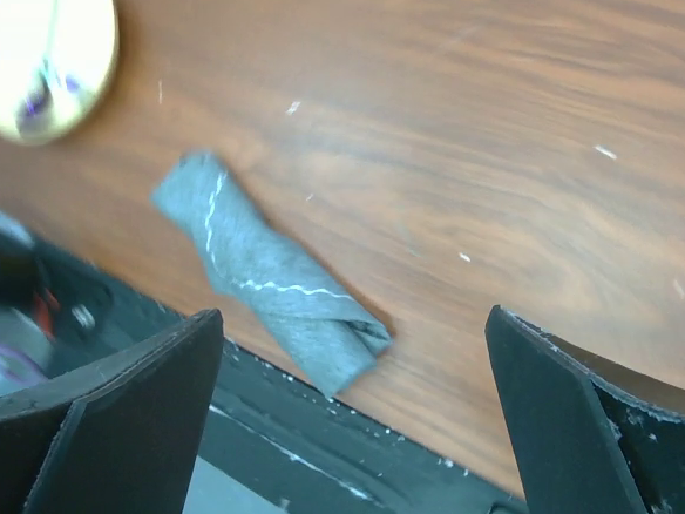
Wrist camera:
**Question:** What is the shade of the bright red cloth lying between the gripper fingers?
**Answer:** The cloth is not red; it is a greyish blue.

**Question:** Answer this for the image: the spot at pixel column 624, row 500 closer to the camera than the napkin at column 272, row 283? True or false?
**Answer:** true

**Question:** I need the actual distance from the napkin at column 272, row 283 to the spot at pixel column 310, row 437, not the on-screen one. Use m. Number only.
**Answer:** 0.143

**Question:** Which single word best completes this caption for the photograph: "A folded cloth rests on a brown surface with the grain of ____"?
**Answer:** Wood

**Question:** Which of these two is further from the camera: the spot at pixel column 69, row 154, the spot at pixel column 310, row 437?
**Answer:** spot at pixel column 69, row 154

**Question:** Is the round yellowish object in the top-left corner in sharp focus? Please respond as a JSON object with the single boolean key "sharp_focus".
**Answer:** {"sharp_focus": false}

